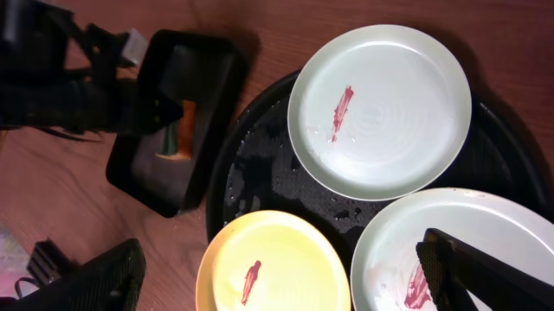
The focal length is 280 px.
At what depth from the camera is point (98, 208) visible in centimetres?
52.6

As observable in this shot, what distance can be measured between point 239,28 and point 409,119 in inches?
11.37

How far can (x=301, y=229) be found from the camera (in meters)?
0.326

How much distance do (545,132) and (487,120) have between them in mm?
48

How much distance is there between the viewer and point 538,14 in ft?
0.883

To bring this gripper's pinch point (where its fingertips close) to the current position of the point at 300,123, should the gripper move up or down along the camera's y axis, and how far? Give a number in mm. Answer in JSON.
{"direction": "up", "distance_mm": 72}

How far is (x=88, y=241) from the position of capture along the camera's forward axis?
20.67 inches

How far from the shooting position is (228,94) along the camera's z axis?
15.37 inches

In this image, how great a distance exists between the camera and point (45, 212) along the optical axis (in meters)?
0.604

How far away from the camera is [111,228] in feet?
1.646

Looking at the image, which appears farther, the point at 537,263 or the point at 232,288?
the point at 232,288

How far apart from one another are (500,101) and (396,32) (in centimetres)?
12.2

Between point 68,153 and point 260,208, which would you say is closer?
point 260,208

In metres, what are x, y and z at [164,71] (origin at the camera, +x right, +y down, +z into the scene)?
(-0.191, -0.144, 0.485)

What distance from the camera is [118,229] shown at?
0.493 meters

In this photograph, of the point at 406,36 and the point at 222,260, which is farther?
the point at 222,260

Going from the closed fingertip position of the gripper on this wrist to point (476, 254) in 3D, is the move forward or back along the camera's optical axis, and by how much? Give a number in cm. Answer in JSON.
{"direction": "back", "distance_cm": 2.2}

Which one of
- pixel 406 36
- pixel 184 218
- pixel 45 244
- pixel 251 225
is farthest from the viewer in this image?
pixel 45 244

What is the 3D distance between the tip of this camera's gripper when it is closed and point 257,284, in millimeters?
277

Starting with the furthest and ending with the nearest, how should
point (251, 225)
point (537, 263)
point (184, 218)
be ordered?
point (184, 218)
point (251, 225)
point (537, 263)

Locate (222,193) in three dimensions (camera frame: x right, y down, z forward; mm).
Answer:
(-73, 54, 392)

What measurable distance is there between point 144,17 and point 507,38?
22.68 inches

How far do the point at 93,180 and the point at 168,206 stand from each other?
21.7cm

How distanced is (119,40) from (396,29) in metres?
0.308

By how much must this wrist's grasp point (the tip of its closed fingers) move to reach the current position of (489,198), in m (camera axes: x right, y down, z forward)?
(0.187, 0.003, 0.147)

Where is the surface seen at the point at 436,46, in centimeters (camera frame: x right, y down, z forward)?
(15.4, -10.3, 26.5)

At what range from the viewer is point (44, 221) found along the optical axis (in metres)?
0.601
